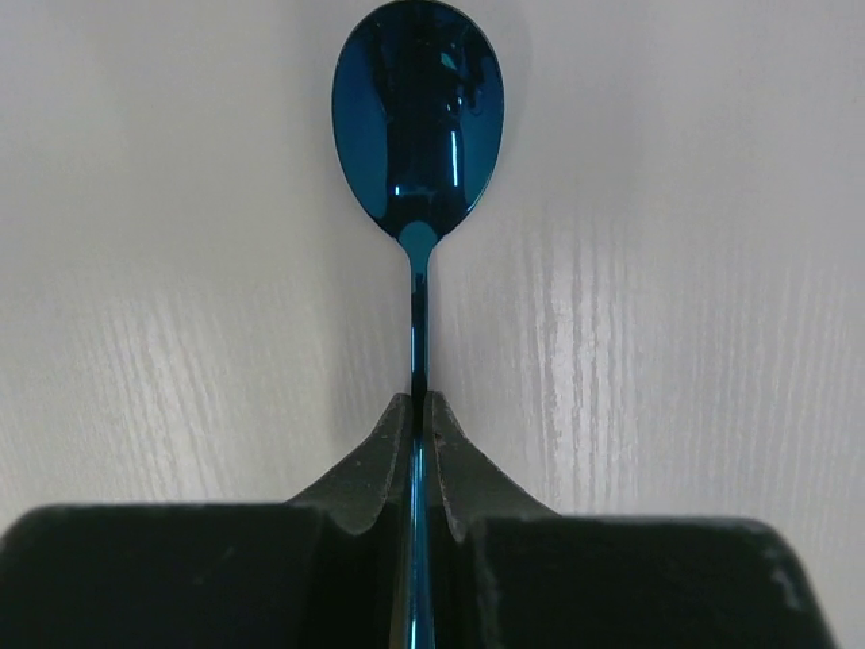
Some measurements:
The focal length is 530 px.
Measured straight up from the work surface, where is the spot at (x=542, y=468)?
Approx. 0 mm
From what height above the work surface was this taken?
Approx. 140 mm
